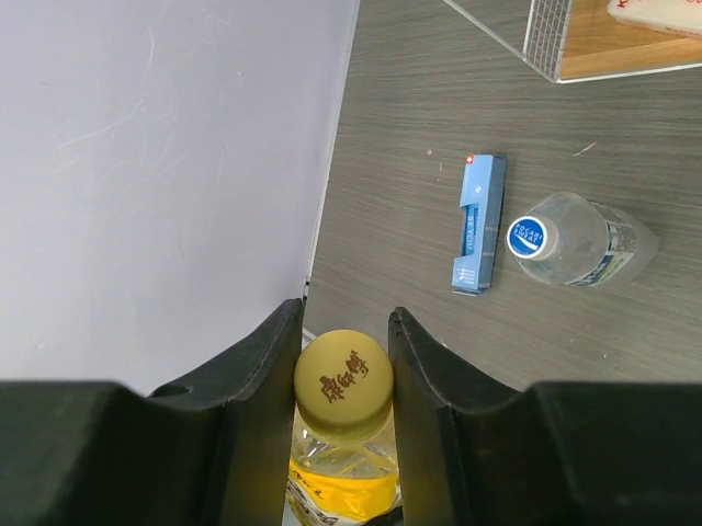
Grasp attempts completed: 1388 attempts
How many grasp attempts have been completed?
A total of 1388 grasp attempts have been completed.

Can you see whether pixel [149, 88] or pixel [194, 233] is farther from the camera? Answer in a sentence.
Pixel [194, 233] is further.

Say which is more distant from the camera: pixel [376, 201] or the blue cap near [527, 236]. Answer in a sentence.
Pixel [376, 201] is further.

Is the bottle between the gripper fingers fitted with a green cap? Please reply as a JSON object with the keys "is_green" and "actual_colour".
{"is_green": false, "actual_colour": "yellow"}

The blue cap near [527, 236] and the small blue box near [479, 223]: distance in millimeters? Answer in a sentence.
It comes to 219 mm.

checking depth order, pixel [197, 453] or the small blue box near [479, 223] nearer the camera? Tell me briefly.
Going with pixel [197, 453].

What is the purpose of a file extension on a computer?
A file extension indicates the format of a file, which helps the operating system select a suitable program to open it.

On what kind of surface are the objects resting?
A grey wood-grain surface

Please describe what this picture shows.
A dark gripper is positioned around a capped bottle, with a slim blue box, another bottle and part of a wire-sided container nearby.

